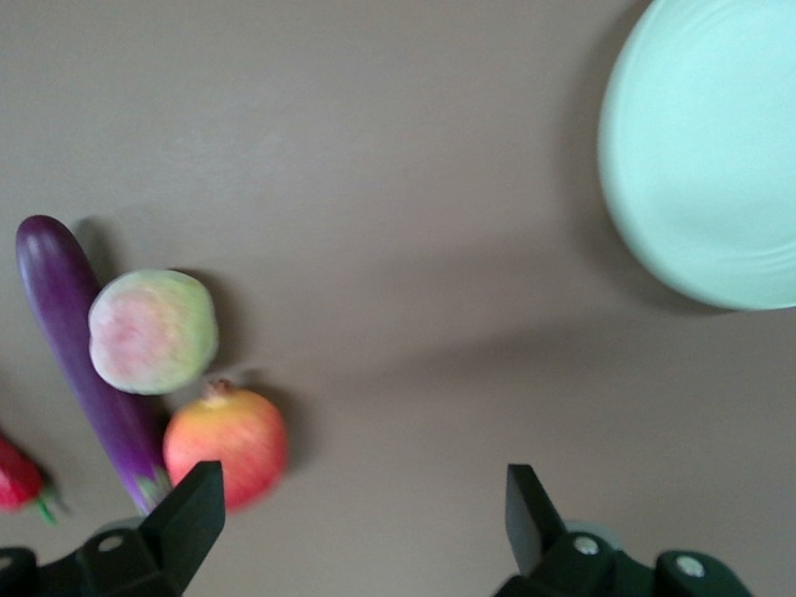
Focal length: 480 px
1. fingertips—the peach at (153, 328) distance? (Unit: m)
0.185 m
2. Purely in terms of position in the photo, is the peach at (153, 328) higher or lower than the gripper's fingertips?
higher
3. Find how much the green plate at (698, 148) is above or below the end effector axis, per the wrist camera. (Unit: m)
up: 0.139 m
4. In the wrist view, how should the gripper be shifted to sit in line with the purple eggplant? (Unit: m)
left: 0.200 m, up: 0.056 m
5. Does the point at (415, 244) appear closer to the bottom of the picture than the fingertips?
no
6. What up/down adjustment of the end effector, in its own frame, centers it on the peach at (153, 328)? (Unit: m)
up: 0.029 m
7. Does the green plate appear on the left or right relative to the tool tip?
right
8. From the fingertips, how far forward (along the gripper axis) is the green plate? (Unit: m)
0.155 m
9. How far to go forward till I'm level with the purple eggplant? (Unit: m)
0.141 m
